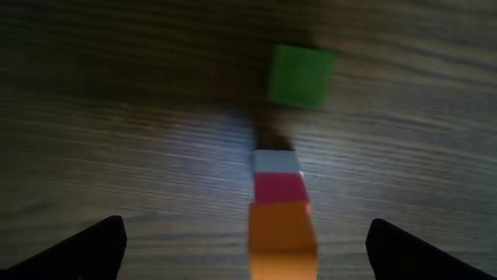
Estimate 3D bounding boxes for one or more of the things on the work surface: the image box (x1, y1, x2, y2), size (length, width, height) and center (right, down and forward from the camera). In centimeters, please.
gray block: [253, 149, 301, 173], [2.6, 0.3, 2.5], [1.6, 1.2, 14.9] cm

